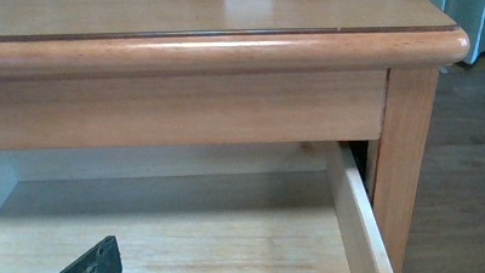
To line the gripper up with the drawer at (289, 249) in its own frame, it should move 0.008 metres to the right and 0.227 metres down.
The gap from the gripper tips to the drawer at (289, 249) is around 0.334 metres.
